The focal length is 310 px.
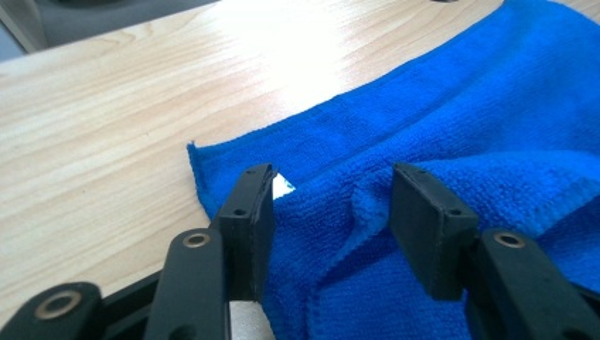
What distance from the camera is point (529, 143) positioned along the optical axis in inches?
6.37

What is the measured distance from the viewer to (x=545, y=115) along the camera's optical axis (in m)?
0.170

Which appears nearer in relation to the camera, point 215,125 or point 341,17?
point 215,125

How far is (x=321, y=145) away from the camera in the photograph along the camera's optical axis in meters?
0.163

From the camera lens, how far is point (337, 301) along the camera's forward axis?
0.099 meters

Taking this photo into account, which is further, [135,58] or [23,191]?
[135,58]

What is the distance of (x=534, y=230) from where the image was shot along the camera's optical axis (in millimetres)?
80

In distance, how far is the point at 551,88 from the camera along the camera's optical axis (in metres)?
0.175

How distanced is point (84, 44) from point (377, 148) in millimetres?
225

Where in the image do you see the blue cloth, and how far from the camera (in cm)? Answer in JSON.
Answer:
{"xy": [459, 106], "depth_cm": 15.1}

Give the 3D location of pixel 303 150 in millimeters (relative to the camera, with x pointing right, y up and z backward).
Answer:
(2, 10, -161)

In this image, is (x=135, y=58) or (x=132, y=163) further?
(x=135, y=58)

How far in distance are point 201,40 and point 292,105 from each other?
0.096 m

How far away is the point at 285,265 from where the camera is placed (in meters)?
0.101

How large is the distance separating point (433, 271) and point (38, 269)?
0.150 meters

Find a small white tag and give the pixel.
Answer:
[283, 187]

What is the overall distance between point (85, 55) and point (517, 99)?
0.273 m

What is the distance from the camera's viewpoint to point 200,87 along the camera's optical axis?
193mm

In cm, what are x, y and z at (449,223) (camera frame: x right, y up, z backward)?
(3.4, -1.2, -7.0)
